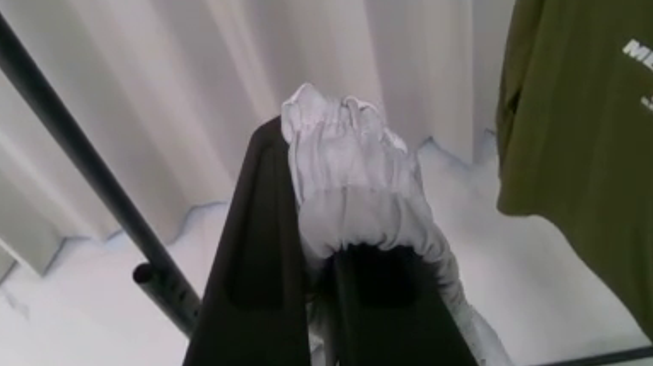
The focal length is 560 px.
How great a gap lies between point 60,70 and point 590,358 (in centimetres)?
116.2

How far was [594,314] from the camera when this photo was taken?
1.190m

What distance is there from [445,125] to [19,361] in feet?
4.007

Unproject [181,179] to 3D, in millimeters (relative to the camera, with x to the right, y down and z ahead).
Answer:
(-382, -8, 1414)

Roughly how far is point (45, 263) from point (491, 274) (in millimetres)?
1150

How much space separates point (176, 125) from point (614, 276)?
0.909 m

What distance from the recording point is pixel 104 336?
1323mm

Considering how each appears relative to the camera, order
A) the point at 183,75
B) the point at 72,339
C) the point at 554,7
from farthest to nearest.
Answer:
the point at 72,339, the point at 183,75, the point at 554,7

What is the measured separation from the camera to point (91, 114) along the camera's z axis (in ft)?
3.698

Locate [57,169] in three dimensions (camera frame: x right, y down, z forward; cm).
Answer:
(-64.5, -3.0, 124.5)

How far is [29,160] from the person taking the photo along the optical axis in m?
1.201

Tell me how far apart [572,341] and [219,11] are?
943mm

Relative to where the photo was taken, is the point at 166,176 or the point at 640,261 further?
the point at 166,176

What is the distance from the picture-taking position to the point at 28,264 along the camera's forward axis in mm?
1401

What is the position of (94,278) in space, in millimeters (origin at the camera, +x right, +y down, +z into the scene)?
(-623, 259, 1424)

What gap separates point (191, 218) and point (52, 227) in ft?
1.273

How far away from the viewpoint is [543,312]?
3.958 ft

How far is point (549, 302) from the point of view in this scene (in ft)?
4.001

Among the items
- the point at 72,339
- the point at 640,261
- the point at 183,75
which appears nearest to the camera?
the point at 640,261

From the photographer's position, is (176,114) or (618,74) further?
(176,114)

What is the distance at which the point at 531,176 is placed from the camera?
2.239ft

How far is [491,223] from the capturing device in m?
1.344

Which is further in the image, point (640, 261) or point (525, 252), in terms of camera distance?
point (525, 252)
